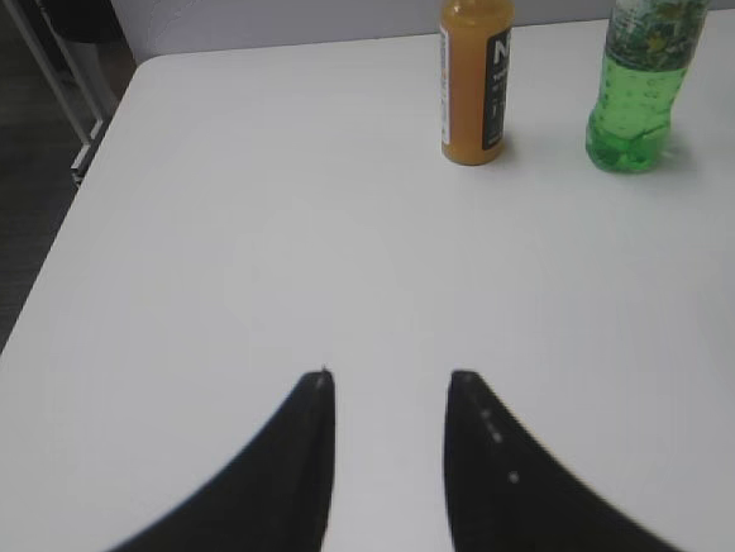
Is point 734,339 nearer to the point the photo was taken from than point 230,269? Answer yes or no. Yes.
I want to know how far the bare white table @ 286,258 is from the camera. Somewhere near 44.0 cm.
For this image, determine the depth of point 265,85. It's 58.5 cm away.
